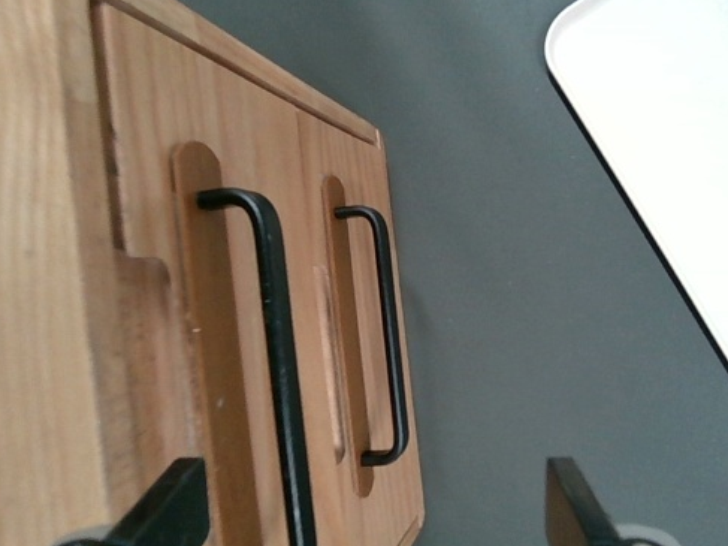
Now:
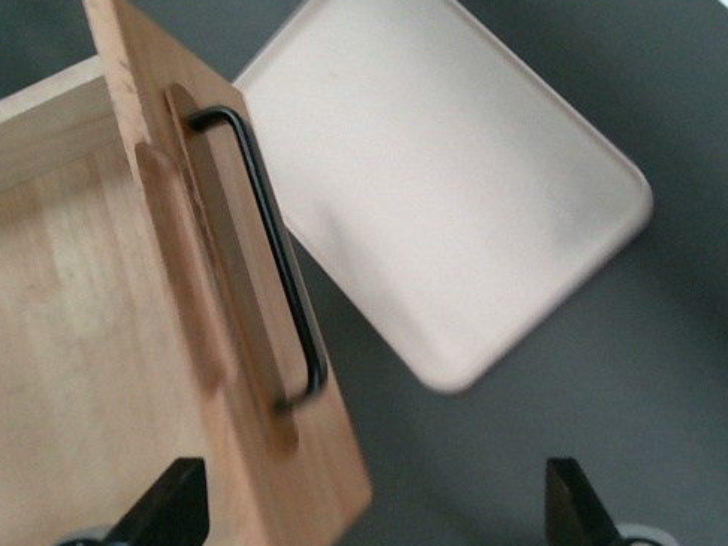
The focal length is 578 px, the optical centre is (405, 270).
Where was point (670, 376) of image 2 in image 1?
out of view
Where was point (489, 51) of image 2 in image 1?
out of view
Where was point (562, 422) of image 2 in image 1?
out of view
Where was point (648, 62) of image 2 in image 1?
out of view
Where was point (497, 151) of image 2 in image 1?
out of view
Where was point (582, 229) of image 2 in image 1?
out of view
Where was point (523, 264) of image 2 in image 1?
out of view
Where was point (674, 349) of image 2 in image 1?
out of view
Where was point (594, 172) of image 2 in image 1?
out of view
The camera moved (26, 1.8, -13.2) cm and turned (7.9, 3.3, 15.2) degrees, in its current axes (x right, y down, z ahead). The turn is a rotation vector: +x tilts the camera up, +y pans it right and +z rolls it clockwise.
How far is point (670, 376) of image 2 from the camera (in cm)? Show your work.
In image 1: out of view, so can't triangulate
Estimated depth ≈ 50.1 cm
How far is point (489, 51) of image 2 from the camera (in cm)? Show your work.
In image 1: out of view, so can't triangulate
Estimated depth ≈ 54.4 cm
